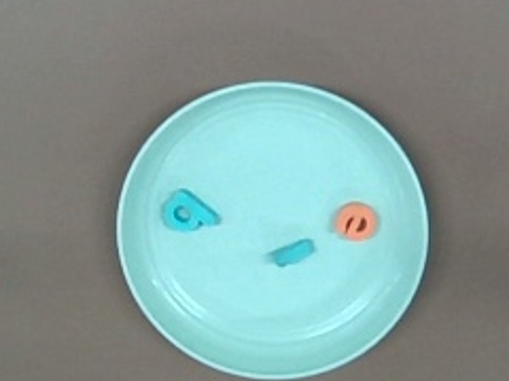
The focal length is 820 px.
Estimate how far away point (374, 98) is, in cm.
53.1
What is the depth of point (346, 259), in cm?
54.5
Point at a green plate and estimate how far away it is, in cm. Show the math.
Location: (272, 333)
Endpoints: (117, 230), (429, 230)
Span in pixels = 429 - 117 = 312 px
True span ~ 20.0 cm
Depth = focal length * true span / span in pixels = 820 * 20.0 / 312 = 52.6 cm
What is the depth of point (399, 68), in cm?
52.6
